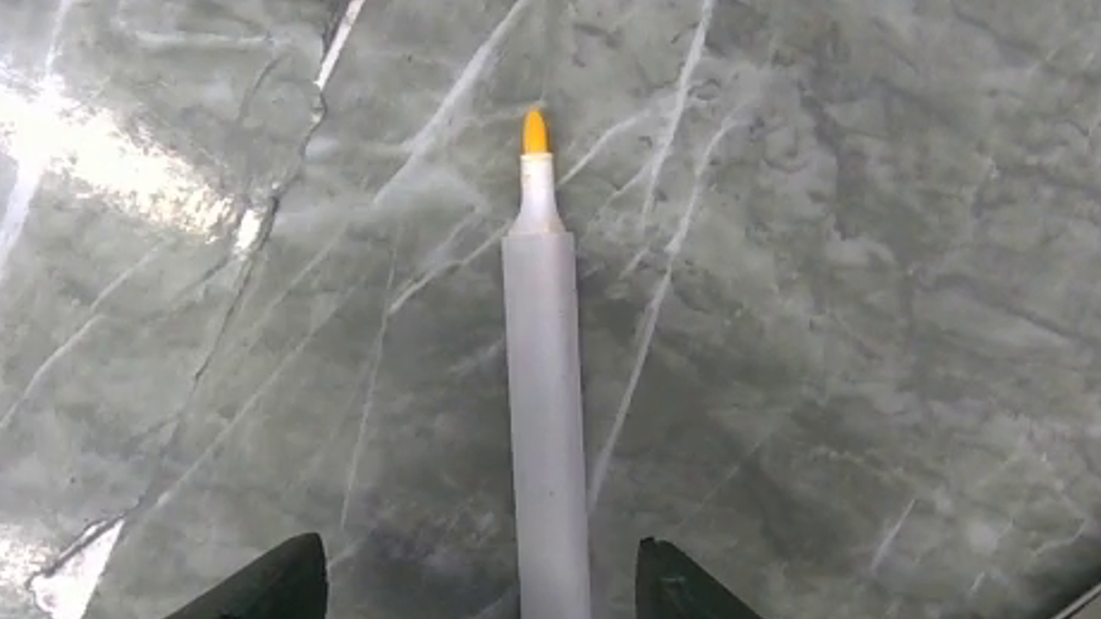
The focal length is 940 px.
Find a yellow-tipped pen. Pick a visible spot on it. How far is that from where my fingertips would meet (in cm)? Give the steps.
Where the fingertips would meet: at (476, 563), depth ≈ 14.9 cm
Yellow-tipped pen: at (545, 428), depth ≈ 17.2 cm
Forward = object depth - fingertip depth = 17.2 - 14.9 = 2.3 cm
Right of the fingertips ≈ 1.2 cm
Down from the fingertips ≈ -2.2 cm
Total distance = sqrt(forward^2 + right^2 + down^2) = sqrt(2.3^2 + 1.2^2 + (-2.2)^2) = 3.4 cm
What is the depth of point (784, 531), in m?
0.188
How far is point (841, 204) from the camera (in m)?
0.177
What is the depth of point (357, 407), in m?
0.166
